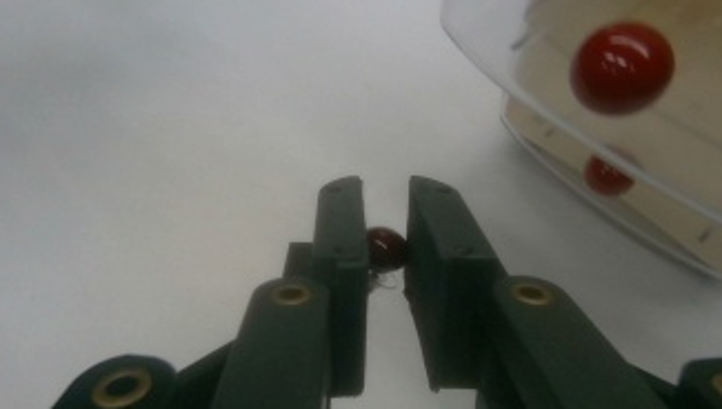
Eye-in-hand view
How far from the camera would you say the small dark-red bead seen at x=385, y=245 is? 9.2 cm
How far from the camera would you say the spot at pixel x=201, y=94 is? 28.6 cm
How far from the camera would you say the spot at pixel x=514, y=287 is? 7.5 cm
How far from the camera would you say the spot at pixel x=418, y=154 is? 25.5 cm
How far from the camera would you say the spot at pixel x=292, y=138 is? 26.5 cm
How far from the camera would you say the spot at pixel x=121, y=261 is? 23.0 cm
